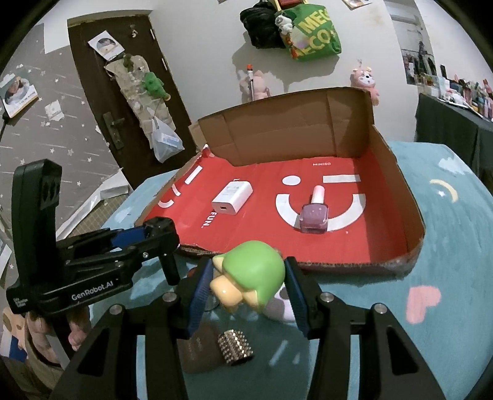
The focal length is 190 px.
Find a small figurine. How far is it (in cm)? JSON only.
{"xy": [252, 270], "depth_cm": 9.7}
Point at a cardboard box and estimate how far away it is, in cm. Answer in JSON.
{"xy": [291, 128], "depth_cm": 32.6}
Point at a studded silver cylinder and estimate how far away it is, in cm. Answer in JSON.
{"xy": [237, 352], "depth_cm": 12.4}
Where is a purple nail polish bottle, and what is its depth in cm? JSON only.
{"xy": [314, 217], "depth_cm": 21.3}
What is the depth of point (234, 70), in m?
1.057
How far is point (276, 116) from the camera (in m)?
0.320
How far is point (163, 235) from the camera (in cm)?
15.6
